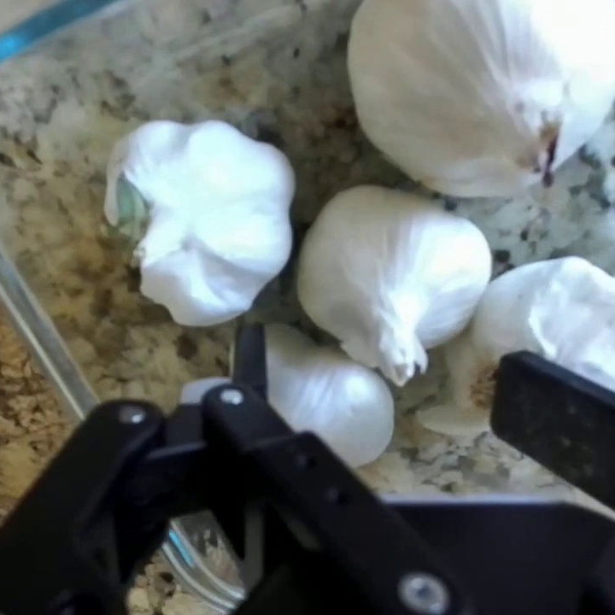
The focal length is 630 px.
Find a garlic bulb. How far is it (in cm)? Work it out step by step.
Position in the image: (487, 78)
Edges: (354, 98), (614, 98)
Size in pixels = 614 - 354 = 260 px
True size: about 5.4 cm
Distance from the camera = focal length * true size / size in pixels = 630 * 5.4 / 260 = 13.1 cm
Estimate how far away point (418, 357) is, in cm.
15.0
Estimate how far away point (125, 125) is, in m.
0.18
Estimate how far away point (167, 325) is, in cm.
20.8
